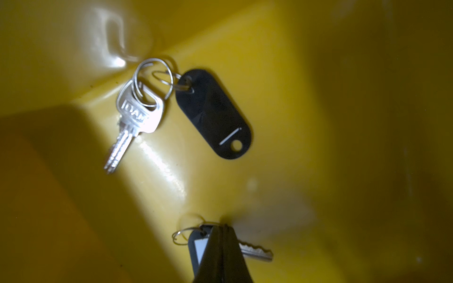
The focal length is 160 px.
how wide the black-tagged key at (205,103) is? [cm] 2.3 centimeters
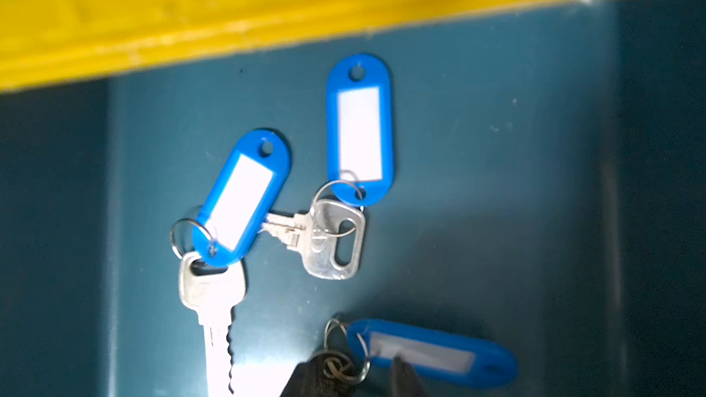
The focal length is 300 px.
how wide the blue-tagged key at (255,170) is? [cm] 2.2 centimeters
